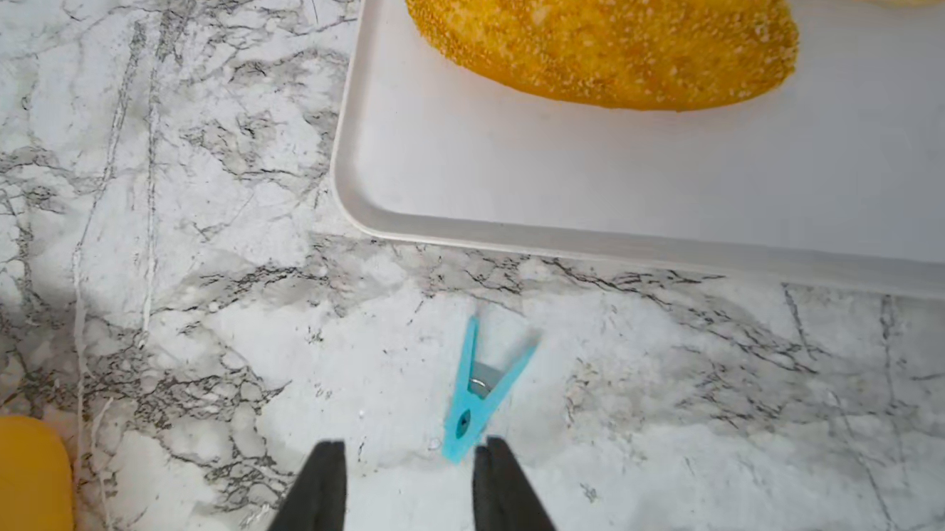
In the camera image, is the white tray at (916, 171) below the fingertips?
No.
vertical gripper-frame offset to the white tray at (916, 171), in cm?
Shift 1.4 cm up to line up.
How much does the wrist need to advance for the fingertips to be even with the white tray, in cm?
Around 10.9 cm to go.
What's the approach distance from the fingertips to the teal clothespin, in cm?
9.0 cm.
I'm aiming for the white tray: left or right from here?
Easy: right.
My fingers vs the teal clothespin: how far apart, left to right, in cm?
3.2 cm to the right or so.
